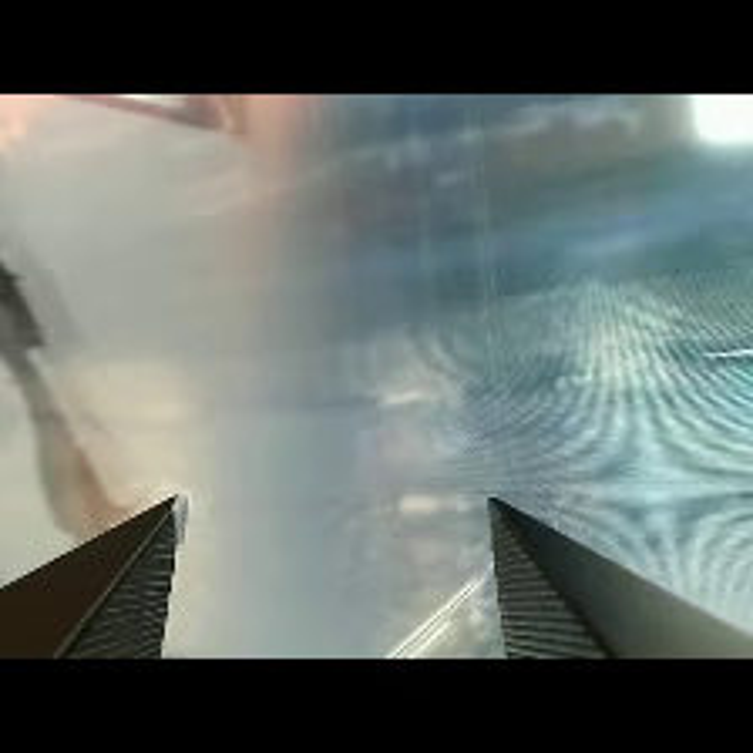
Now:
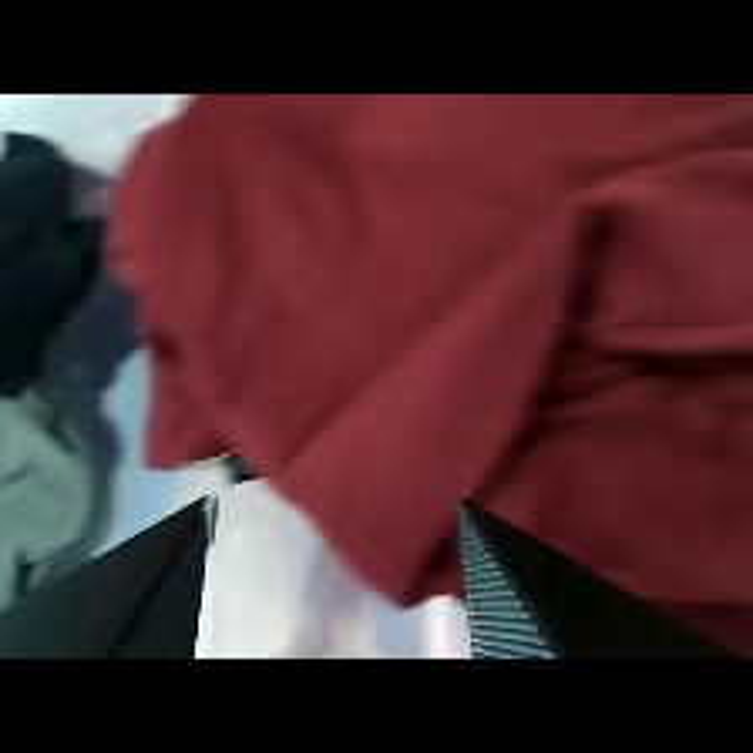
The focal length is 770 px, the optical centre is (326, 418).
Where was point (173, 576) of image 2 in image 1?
on the gripper
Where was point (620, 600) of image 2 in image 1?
on the gripper
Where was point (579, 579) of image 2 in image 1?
on the gripper
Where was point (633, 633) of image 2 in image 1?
on the gripper
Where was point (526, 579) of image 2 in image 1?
on the gripper
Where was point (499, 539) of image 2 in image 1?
on the gripper
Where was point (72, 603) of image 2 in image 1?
on the gripper
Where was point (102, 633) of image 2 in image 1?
on the gripper
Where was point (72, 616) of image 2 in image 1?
on the gripper
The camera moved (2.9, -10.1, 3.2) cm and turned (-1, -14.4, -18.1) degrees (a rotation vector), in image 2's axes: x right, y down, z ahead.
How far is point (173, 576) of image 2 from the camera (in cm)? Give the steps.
Same point in image 1: it moves with the camera, so can't triangulate
Estimated depth ≈ 13.6 cm
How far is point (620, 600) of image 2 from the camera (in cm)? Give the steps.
Same point in image 1: it moves with the camera, so can't triangulate
Estimated depth ≈ 11.7 cm
